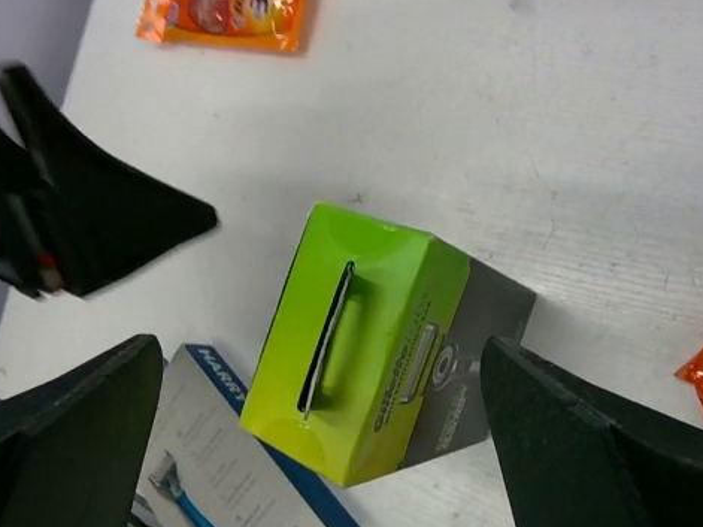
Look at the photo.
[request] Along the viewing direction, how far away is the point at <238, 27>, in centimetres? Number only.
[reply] 49.6
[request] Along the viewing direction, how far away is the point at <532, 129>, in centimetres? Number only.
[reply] 38.2
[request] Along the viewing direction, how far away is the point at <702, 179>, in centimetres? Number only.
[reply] 33.3
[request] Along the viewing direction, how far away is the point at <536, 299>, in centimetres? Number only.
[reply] 36.6
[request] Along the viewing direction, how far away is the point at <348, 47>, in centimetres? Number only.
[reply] 46.1
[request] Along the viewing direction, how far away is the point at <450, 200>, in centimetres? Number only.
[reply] 40.1
